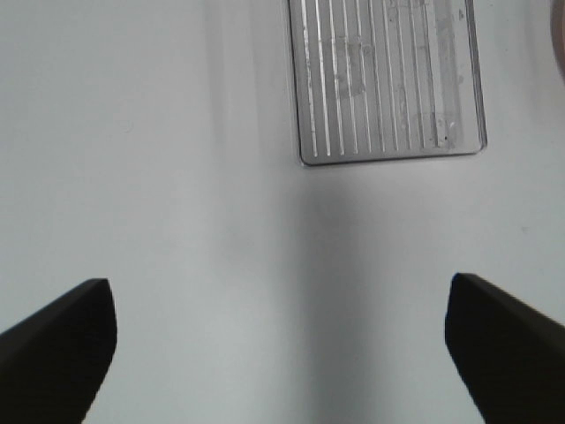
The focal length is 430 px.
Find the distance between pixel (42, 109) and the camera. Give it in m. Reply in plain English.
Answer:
0.35 m from the camera.
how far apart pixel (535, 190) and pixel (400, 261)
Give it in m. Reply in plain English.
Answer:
I'd say 0.12 m.
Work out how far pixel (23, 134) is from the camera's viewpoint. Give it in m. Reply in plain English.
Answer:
About 0.35 m.
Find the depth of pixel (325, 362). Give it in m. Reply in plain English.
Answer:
0.34 m, roughly.
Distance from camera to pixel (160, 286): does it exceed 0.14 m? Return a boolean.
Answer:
True
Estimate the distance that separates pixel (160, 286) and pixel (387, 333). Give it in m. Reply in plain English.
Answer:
0.18 m
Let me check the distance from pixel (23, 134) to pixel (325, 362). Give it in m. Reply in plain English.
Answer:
That's roughly 0.30 m.
